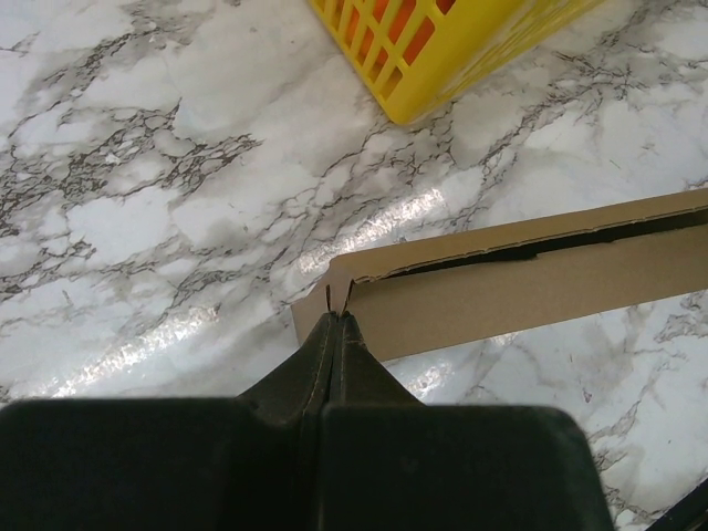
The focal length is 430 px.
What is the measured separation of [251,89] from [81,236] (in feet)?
0.47

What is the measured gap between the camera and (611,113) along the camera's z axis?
0.36 metres

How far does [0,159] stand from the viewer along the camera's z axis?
0.826ft

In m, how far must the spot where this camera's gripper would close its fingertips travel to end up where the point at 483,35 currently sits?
0.14

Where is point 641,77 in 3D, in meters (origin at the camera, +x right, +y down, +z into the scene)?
(0.251, -0.170, 0.378)

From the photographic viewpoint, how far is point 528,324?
17.9cm

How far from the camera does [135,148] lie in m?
0.27

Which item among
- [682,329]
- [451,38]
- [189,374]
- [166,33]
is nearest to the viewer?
[451,38]

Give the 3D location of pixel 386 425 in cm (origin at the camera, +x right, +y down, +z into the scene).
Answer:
(0.2, 1.2, 3.3)

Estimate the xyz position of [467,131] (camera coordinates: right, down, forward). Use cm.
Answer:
(8.4, -10.6, 32.9)

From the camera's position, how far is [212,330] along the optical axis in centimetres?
26.8

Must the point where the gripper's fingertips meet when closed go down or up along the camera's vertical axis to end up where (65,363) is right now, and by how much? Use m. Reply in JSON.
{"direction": "down", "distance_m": 0.034}

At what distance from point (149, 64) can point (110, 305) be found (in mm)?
157

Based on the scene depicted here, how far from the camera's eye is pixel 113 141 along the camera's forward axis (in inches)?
10.54

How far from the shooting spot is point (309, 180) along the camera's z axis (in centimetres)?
29.4

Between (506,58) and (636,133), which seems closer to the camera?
(506,58)

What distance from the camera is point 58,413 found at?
3.4 centimetres

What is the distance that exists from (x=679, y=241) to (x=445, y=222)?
0.483 ft

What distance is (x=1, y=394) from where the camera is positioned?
23.7cm

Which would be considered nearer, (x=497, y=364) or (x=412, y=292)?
(x=412, y=292)

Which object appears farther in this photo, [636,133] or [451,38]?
[636,133]

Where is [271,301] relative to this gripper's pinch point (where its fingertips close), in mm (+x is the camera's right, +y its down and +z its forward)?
(-48, 1, 129)

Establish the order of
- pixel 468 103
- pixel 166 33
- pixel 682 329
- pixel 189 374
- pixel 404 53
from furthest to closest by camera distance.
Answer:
pixel 682 329 → pixel 468 103 → pixel 166 33 → pixel 189 374 → pixel 404 53

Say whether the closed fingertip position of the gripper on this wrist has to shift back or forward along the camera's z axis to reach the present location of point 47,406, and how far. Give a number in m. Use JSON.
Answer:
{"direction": "back", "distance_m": 0.115}

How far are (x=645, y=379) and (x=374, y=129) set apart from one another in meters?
0.29

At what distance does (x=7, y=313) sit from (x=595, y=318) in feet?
1.30

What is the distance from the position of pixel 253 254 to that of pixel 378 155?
113 millimetres
